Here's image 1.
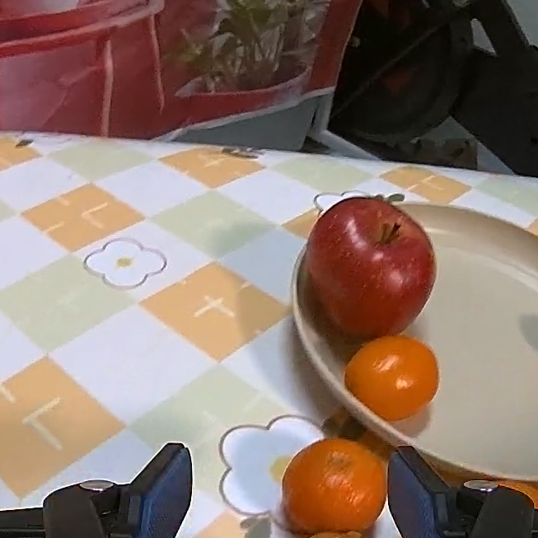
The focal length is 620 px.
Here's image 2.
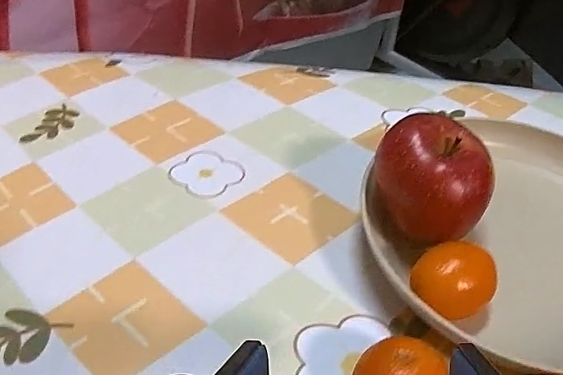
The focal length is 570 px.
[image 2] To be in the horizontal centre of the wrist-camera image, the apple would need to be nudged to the left.
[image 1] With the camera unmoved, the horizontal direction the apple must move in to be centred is left.
